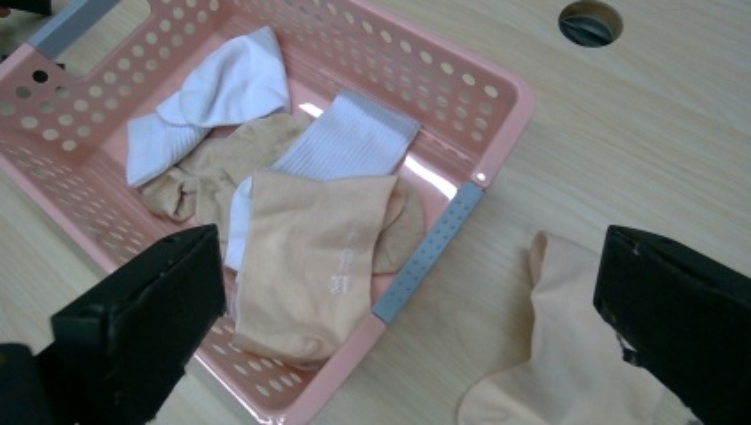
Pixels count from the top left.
closer to camera (the beige sock at x=303, y=278 vs the basket at x=353, y=48) ... The beige sock.
width of the beige sock at x=303, y=278 ... 7.9 cm.
